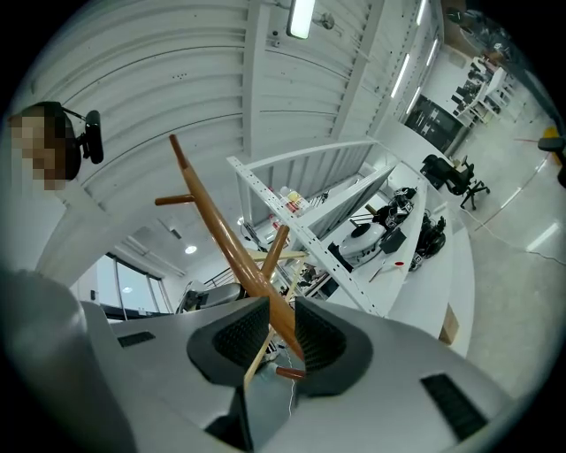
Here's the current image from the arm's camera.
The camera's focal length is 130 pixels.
Locate a rack and estimate the distance from the camera (millimeters).
<226, 239>, 184 mm
the depth at the spot at pixel <275, 183> (millimeters)?
About 886 mm
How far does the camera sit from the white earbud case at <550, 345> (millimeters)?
Not in this picture
depth of the spot at pixel <308, 245>
Give it in millimeters.
About 430 mm
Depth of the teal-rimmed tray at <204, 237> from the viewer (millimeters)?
No teal-rimmed tray visible
